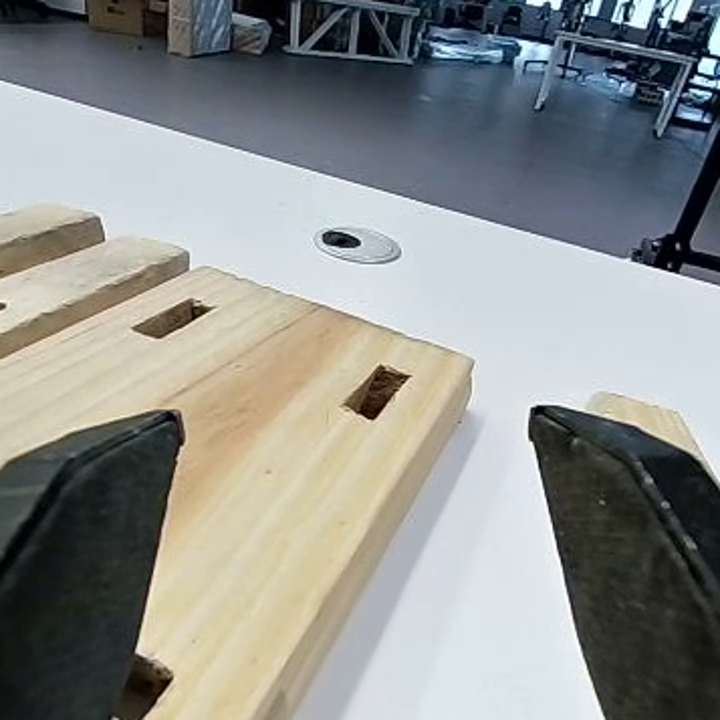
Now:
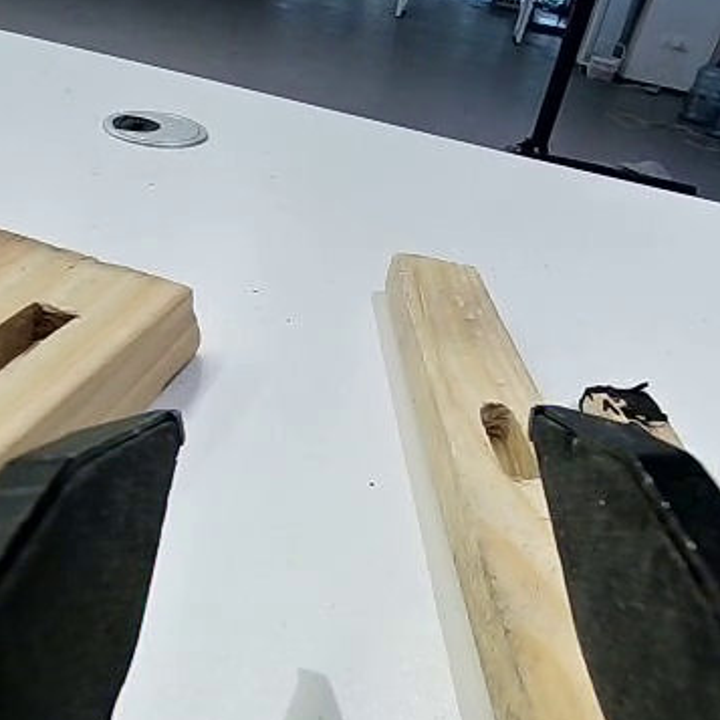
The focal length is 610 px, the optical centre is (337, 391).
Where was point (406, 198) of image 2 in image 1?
[590, 323]
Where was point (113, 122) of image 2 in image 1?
[322, 237]
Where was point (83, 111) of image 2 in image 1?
[294, 225]
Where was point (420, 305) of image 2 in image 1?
hidden
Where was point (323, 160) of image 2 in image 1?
[506, 279]
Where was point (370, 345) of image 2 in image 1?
hidden
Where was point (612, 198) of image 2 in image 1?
out of view
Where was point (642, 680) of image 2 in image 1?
on the gripper
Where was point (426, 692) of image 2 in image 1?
out of view
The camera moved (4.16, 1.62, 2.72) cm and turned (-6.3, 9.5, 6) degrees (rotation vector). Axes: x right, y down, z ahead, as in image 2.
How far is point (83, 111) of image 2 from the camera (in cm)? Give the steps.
In image 1: (294, 225)
Lens distortion: small
Without the rotation = (294, 225) rotated by (6.3, -9.5, -6) degrees = (164, 156)
Shift in x = 164 − 83 = 81 px
Pixels from centre = 164 − 337 = -173 px
Depth = (focal length × move right − pixels from centre × move ahead) ÷ shift = (610 × 4.16 − (-173) × 2.72) ÷ 81 = (2537.6 − (-470.56)) ÷ 81 = 3008.16 ÷ 81 = 37.1 cm
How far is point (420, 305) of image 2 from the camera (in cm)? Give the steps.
In image 1: hidden, so can't triangulate
Depth ≈ 22.1 cm
